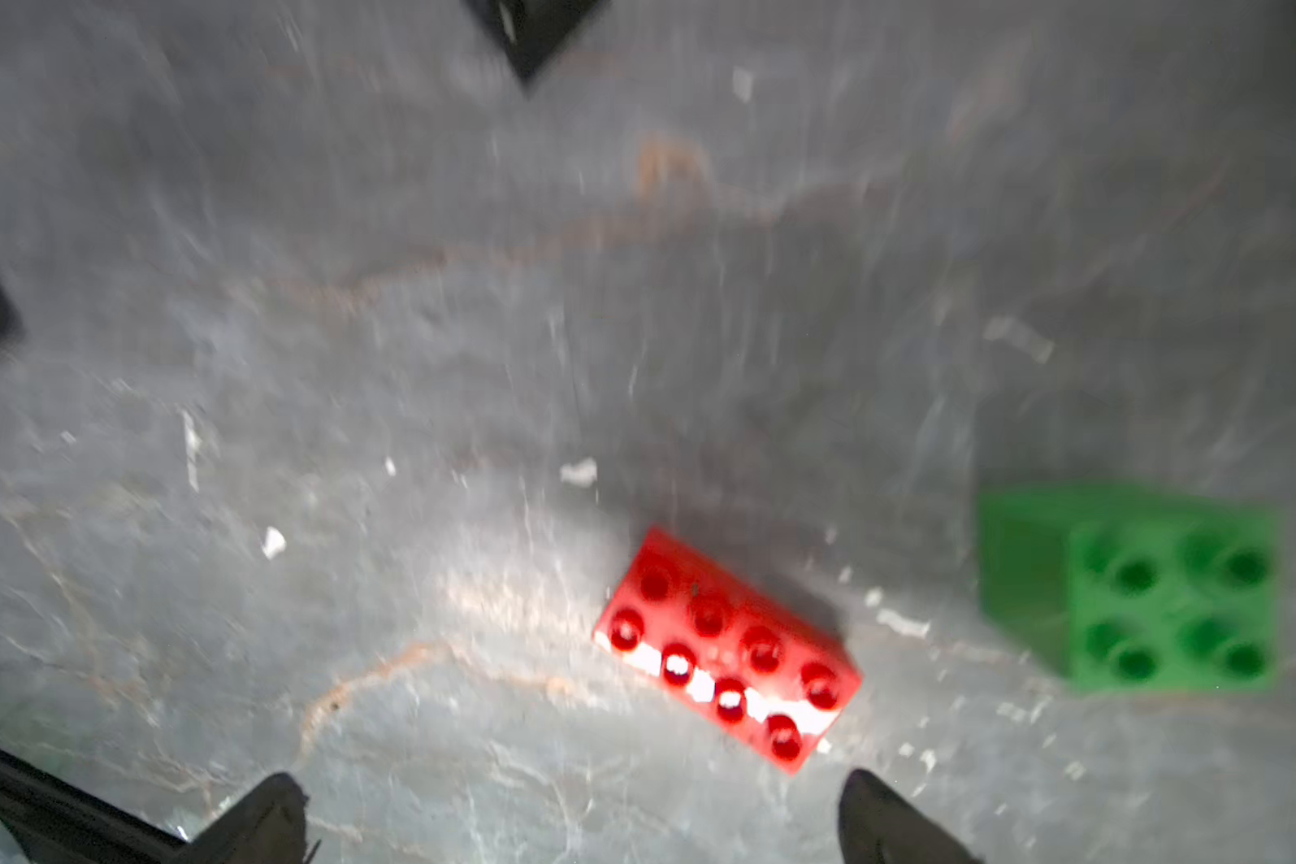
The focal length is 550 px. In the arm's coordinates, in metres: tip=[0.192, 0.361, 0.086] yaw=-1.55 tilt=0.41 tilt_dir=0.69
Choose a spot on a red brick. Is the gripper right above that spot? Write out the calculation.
Red brick: pixel (729, 648)
Going straight down, the gripper lands at: (629, 657)
Offset right in the image ≈ 0.026 m
Offset up in the image ≈ 0.004 m
Image right, in the arm's axes = (cos(yaw), sin(yaw)) = (cos(-1.55), sin(-1.55)) = (0.021, -1.000)
Image up, in the arm's axes = (-sin(yaw), cos(yaw)) = (1.000, 0.021)
Move = offset right · image right + offset up · image up = 0.026 · (0.021, -1.000) + 0.004 · (1.000, 0.021) = (0.005, -0.026) m
Target = tip + move = (0.192, 0.361) + (0.005, -0.026) = (0.197, 0.335) m
Length of the move = √(0.005² + (-0.026)²) = 0.026 m
Lined up (within 0.02 m)? 0.026 ≥ 0.02, so no
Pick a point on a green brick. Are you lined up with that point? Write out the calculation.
Green brick: pixel (1151, 583)
Going straight down, the gripper lands at: (629, 657)
Offset right in the image ≈ 0.104 m
Offset up in the image ≈ 0.033 m
Image right, in the arm's axes = (cos(yaw), sin(yaw)) = (cos(-1.55), sin(-1.55)) = (0.021, -1.000)
Image up, in the arm's axes = (-sin(yaw), cos(yaw)) = (1.000, 0.021)
Move = offset right · image right + offset up · image up = 0.104 · (0.021, -1.000) + 0.033 · (1.000, 0.021) = (0.035, -0.103) m
Target = tip + move = (0.192, 0.361) + (0.035, -0.103) = (0.227, 0.258) m
Length of the move = √(0.035² + (-0.103)²) = 0.109 m
Lined up (within 0.02 m)? 0.109 ≥ 0.02, so no
